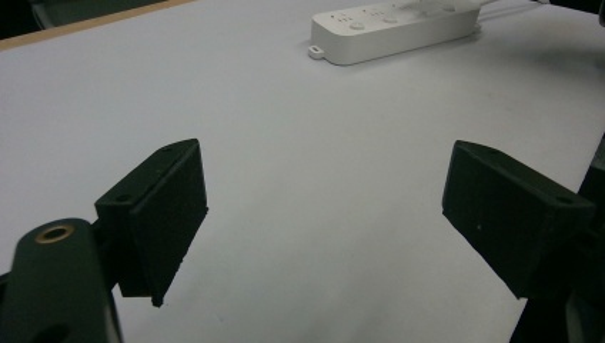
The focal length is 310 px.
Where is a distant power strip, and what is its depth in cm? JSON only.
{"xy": [395, 25], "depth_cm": 31.6}
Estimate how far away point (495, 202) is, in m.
0.082
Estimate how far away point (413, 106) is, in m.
0.267
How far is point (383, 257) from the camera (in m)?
0.164
